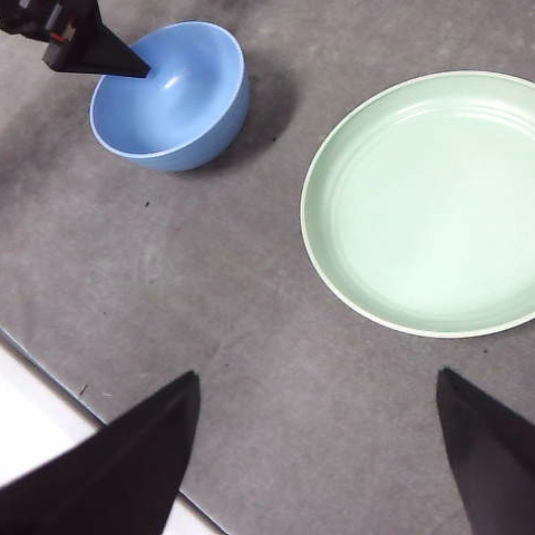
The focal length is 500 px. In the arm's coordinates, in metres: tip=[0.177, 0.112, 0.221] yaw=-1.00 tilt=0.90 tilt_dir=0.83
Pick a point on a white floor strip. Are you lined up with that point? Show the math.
White floor strip: at (8, 412)
Going straight down, the gripper lands at: (422, 471)
Offset right in the image ≈ -0.305 m
Offset up in the image ≈ 0.045 m
Image right, in the arm's axes = (cos(yaw), sin(yaw)) = (cos(-1.00), sin(-1.00)) = (0.540, -0.841)
Image up, in the arm's axes = (-sin(yaw), cos(yaw)) = (0.841, 0.540)
Move = offset right · image right + offset up · image up = -0.305 · (0.540, -0.841) + 0.045 · (0.841, 0.540) = (-0.127, 0.281) m
Goal = tip + move = (0.177, 0.112) + (-0.127, 0.281) = (0.050, 0.393) m
Distance to move = √((-0.127)² + 0.281²) = 0.308 m
Lined up (within 0.02 m)? 0.308 ≥ 0.02, so no
